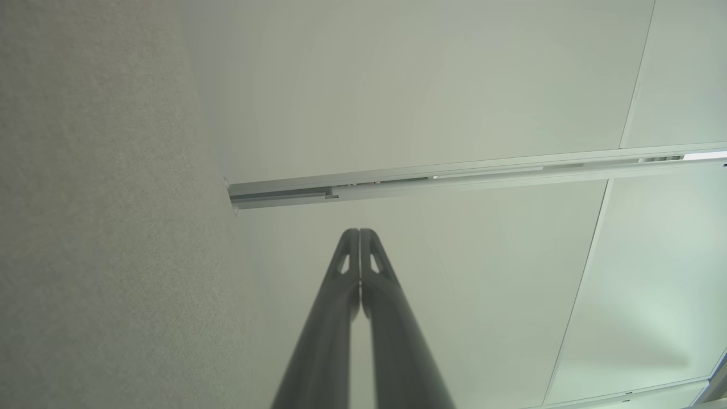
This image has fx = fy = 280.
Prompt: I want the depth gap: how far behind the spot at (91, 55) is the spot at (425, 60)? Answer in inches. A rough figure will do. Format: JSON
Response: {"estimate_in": 18}

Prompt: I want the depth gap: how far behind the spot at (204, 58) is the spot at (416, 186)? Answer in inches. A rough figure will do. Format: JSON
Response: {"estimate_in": 7}

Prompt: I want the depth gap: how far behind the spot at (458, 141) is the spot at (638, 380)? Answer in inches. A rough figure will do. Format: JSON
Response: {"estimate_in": 16}

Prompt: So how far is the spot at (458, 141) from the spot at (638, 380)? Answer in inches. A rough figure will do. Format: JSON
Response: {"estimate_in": 52}

